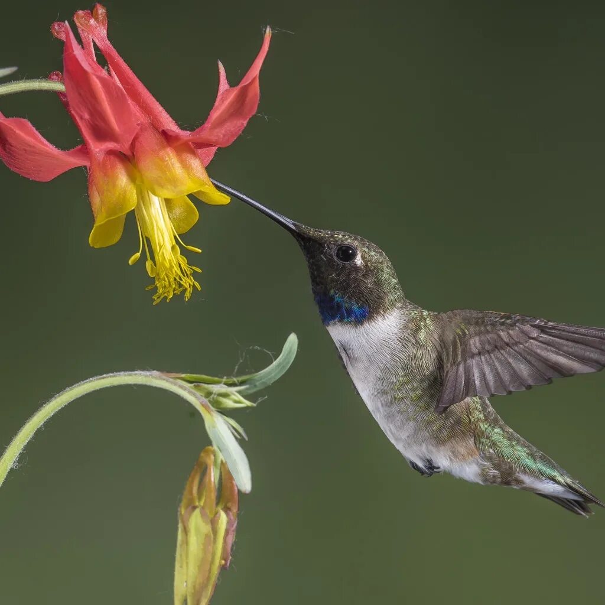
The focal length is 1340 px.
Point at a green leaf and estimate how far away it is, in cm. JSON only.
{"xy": [253, 378], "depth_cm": 18.8}
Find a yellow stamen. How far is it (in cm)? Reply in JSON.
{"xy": [162, 249], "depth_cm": 19.1}
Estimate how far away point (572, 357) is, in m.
0.213
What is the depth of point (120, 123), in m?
0.181
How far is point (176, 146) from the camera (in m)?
0.187
